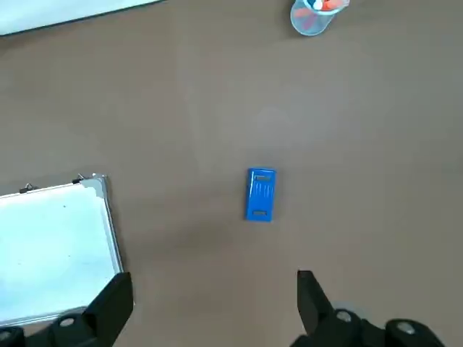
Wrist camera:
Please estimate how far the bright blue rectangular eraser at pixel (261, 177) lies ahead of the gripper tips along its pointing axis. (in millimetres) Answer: approx. 408 mm
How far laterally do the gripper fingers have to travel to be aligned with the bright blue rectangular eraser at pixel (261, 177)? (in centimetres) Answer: 6.5 cm right
